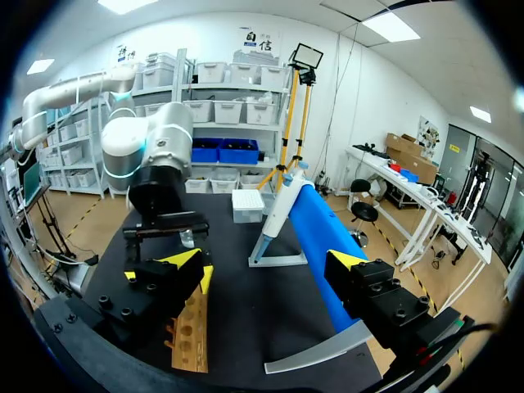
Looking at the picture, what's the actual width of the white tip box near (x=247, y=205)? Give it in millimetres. Around 108 mm
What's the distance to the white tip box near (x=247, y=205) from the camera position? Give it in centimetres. Around 58.4 cm
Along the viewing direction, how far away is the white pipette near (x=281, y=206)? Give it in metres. Around 0.287 m
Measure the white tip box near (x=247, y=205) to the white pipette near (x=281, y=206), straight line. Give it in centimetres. Around 31.0 cm
